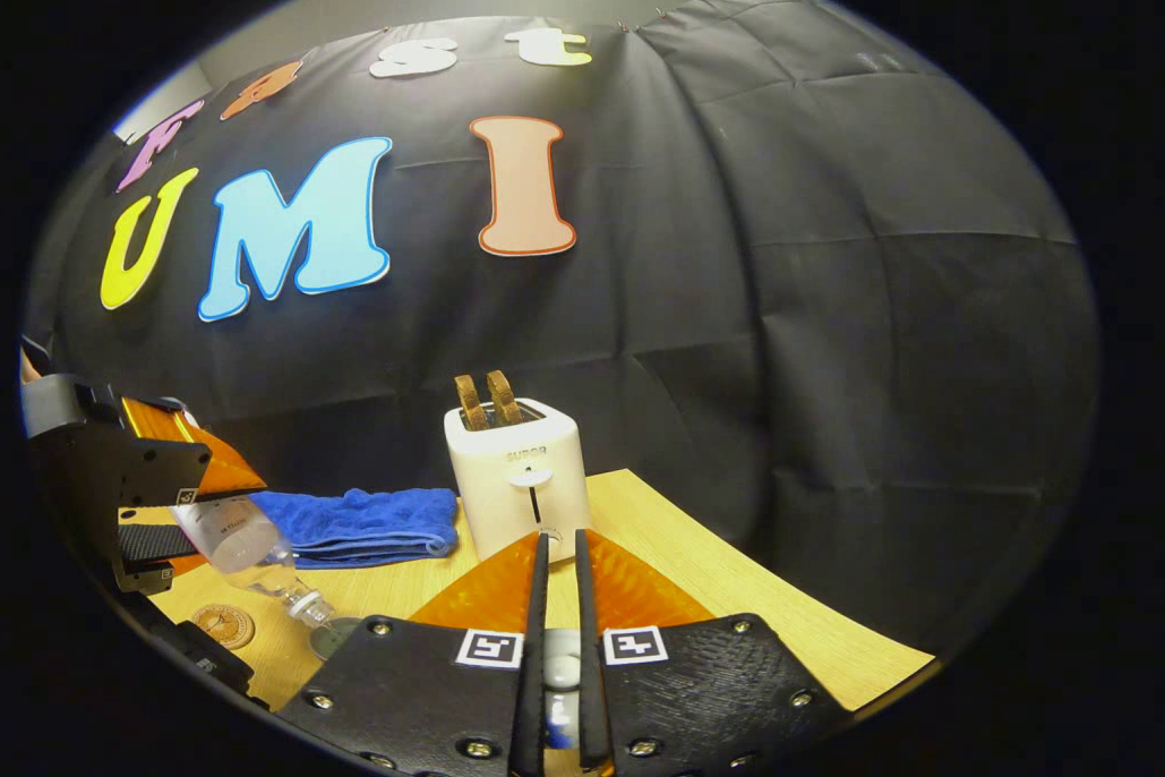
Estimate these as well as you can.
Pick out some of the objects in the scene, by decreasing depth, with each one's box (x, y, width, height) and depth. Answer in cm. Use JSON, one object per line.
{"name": "blue letter M", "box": [198, 137, 194, 185], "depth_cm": 41.5}
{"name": "blue towel", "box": [250, 489, 207, 81], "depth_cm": 35.8}
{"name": "white toaster", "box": [444, 398, 148, 165], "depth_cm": 29.9}

